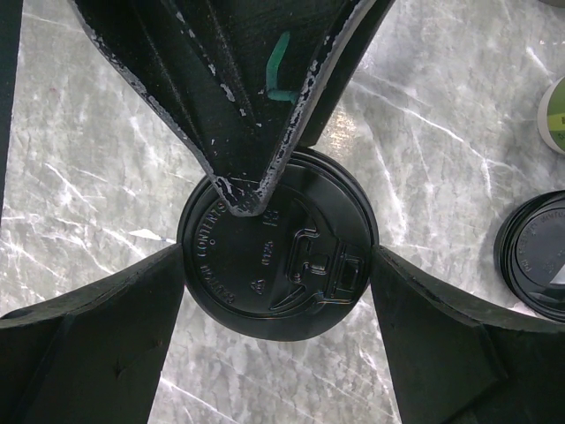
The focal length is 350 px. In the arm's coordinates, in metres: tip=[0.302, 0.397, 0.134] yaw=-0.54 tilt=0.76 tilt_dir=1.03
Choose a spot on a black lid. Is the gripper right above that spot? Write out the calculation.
Black lid: pixel (279, 274)
Spot straight below the gripper: (276, 253)
Offset right in the picture ≈ 0.002 m
Offset up in the picture ≈ -0.008 m
Picture right, in the arm's axes = (cos(yaw), sin(yaw)) = (cos(-0.54), sin(-0.54)) = (0.858, -0.514)
Picture up, in the arm's axes = (-sin(yaw), cos(yaw)) = (0.514, 0.858)
Move = offset right * picture right + offset up * picture up = 0.002 * (0.858, -0.514) + (-0.008) * (0.514, 0.858) = (-0.002, -0.008) m
Goal = tip + move = (0.302, 0.397) + (-0.002, -0.008) = (0.300, 0.389) m
Length of the move = sqrt((-0.002)^2 + (-0.008)^2) = 0.008 m
Lined up (within 0.02 m)? 0.008 < 0.02, so yes
